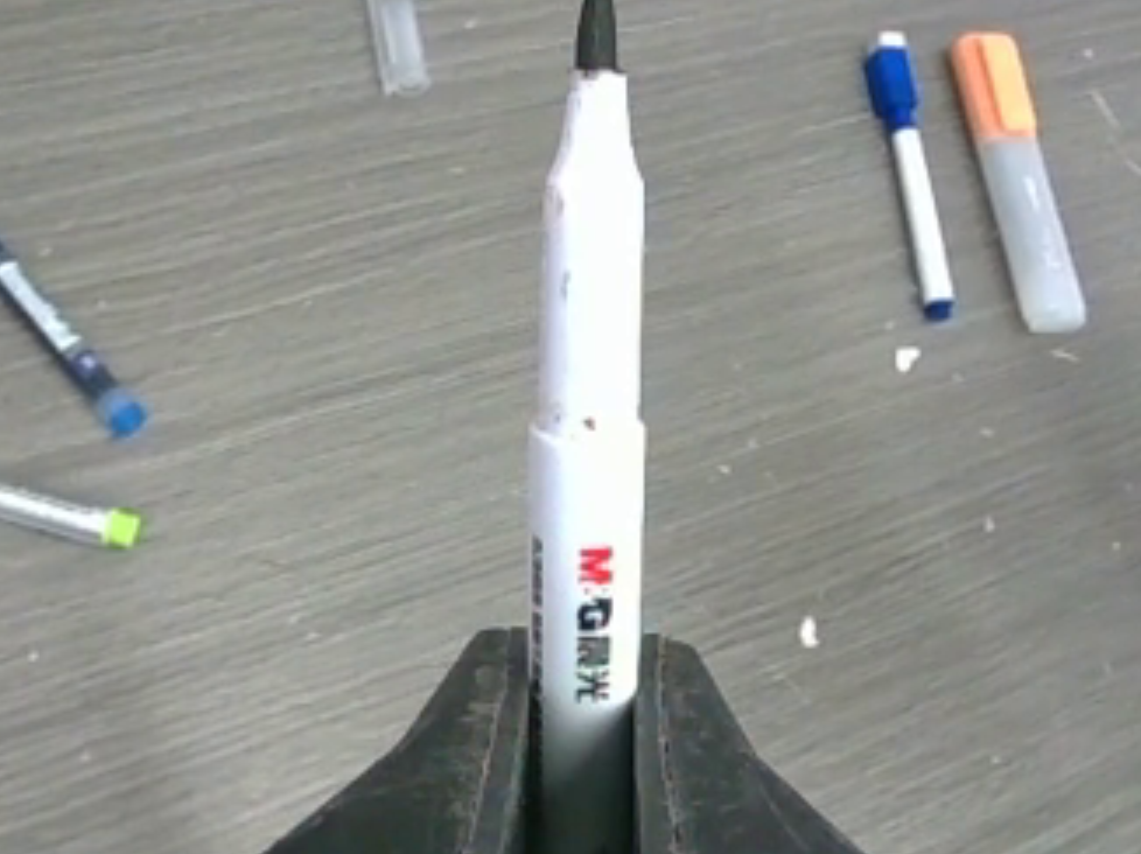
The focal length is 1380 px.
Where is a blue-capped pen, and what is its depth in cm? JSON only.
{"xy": [887, 64], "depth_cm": 49.1}
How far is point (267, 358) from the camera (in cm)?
40.1
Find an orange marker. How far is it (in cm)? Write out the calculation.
Location: (988, 64)
Edges: (979, 34), (1055, 329)
Size in the image = sqrt((1055 - 979)**2 + (329 - 34)**2) = 305 px
Physical size ~ 11.5 cm
Depth = focal length * physical size / size in the image = 1380 * 11.5 / 305 = 52.0 cm
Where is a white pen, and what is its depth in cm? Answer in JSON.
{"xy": [582, 456], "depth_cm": 11.5}
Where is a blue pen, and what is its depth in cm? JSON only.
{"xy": [124, 414], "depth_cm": 37.8}
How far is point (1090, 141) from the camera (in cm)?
52.4
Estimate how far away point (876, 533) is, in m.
0.44
